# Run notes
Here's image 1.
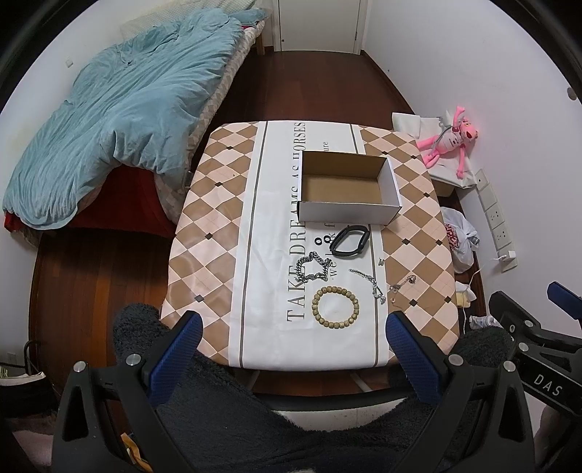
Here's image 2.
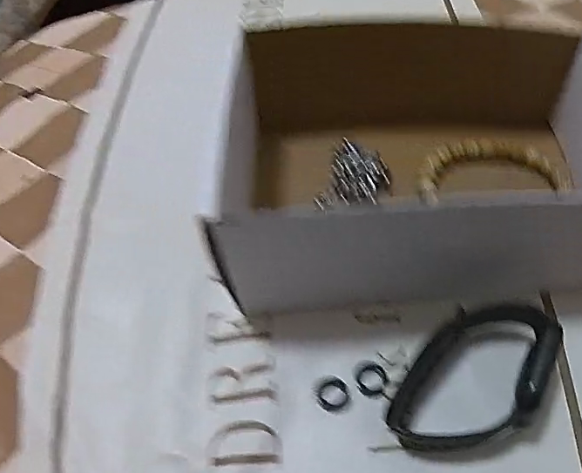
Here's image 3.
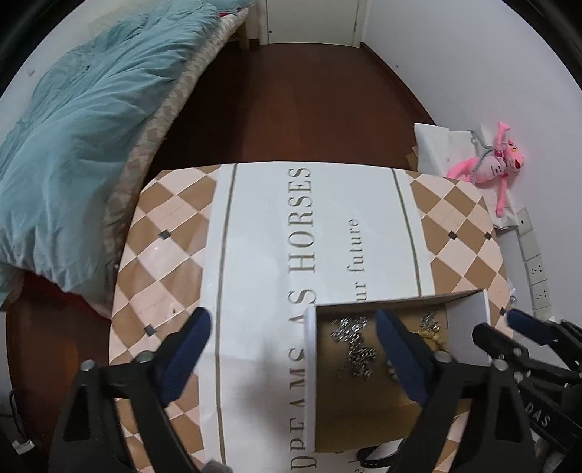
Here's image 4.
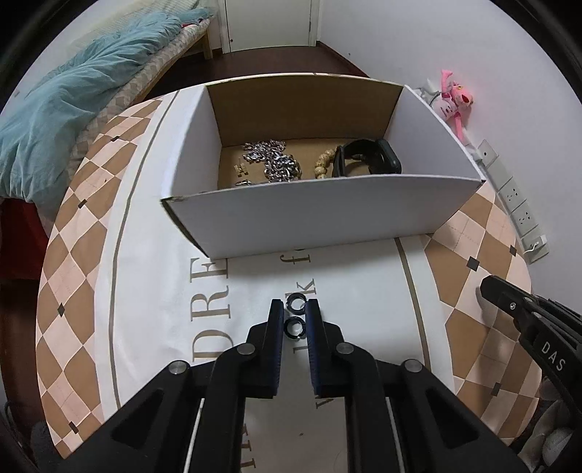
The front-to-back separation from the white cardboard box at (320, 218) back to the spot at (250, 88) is 2.8 cm.
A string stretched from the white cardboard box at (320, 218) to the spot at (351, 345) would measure 6.6 cm.
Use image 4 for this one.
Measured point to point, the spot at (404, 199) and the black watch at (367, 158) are 8.5 cm apart.
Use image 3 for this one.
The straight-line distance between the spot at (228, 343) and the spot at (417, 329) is 20.6 cm.
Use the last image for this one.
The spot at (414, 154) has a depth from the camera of 16.4 cm.
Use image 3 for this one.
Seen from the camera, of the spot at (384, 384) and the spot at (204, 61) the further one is the spot at (204, 61).
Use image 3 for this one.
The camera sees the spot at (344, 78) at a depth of 123.1 cm.
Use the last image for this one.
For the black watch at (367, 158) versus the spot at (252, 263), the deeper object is the black watch at (367, 158).
